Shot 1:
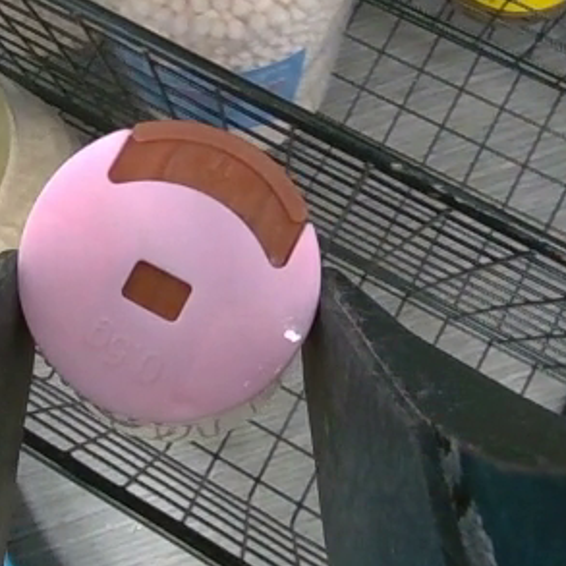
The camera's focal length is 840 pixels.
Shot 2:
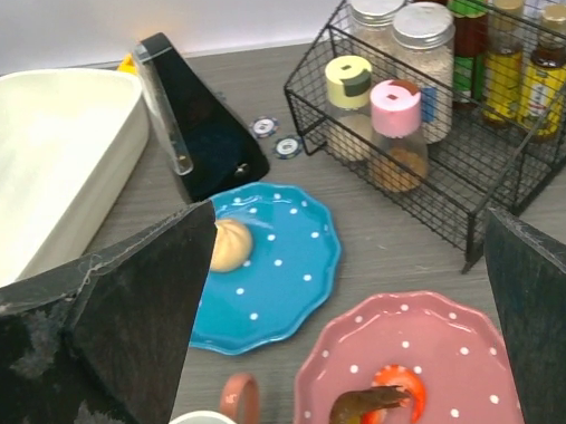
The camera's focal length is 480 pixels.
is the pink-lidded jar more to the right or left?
Right.

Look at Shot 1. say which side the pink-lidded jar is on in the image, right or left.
Left.

